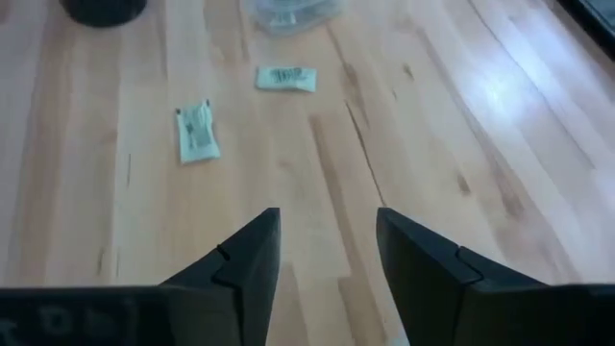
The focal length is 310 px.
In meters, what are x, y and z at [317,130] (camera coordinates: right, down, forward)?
(0.011, -0.040, 0.303)

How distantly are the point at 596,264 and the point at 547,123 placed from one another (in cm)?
14.9

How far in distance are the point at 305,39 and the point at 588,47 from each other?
36.9cm

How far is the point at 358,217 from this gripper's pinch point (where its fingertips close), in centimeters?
16.1

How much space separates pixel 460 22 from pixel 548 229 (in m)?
0.276

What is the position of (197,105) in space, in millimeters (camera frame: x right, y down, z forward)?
(-104, -64, 301)

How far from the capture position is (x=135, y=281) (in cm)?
22.7

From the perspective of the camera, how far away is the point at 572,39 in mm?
405

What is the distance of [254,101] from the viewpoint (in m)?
0.312

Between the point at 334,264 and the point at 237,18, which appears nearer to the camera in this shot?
the point at 334,264

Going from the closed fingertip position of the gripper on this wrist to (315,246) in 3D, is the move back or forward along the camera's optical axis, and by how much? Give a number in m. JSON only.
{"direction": "forward", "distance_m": 0.142}

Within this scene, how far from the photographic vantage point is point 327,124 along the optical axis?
0.307 meters

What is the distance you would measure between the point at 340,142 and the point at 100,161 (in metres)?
0.214

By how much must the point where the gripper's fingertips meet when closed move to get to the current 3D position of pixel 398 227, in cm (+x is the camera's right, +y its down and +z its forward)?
(1.6, -0.3, -2.1)

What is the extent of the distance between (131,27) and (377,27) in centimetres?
28.6

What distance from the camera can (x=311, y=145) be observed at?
29.5cm

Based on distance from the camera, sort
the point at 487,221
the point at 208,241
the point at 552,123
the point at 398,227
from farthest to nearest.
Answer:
the point at 552,123
the point at 487,221
the point at 208,241
the point at 398,227

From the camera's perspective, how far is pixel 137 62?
0.323m

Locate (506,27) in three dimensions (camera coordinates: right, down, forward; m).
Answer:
(0.264, -0.189, 0.406)

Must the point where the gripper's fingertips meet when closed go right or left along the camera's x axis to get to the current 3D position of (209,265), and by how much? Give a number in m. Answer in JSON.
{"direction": "left", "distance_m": 0.031}

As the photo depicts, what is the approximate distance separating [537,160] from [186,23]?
0.404 meters

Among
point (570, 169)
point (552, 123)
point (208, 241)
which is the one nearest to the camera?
point (208, 241)

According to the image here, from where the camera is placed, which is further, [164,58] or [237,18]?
[237,18]

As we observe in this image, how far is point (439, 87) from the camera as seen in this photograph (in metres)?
0.344

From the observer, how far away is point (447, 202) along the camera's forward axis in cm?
28.0

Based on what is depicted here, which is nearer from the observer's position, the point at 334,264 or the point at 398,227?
the point at 398,227

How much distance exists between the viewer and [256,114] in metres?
0.305
